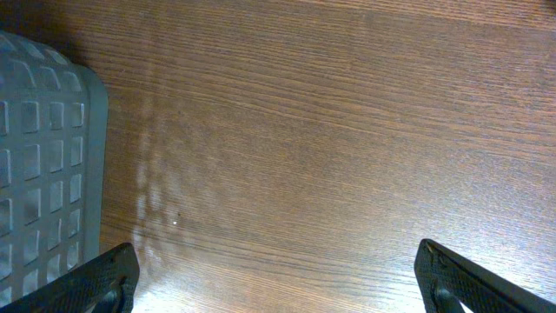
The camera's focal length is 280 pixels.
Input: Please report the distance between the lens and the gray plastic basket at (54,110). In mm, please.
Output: 231
